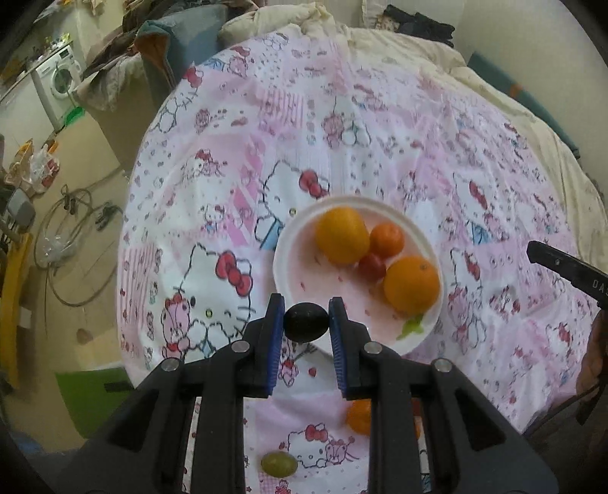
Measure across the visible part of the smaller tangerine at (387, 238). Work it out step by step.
True size: about 4.3 cm
Endpoints: (386, 259), (388, 222)
Size in pixels = sqrt((388 - 386)^2 + (259 - 222)^2) = 37 px
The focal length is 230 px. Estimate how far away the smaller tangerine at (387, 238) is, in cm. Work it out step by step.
Depth = focal length * true size / size in pixels = 230 * 4.3 / 37 = 26.7 cm
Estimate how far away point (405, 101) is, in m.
0.44
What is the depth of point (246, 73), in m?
0.35
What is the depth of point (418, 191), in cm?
33.4
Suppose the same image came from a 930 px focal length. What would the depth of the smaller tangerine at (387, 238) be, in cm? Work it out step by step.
Depth = focal length * true size / size in pixels = 930 * 4.3 / 37 = 108.1 cm
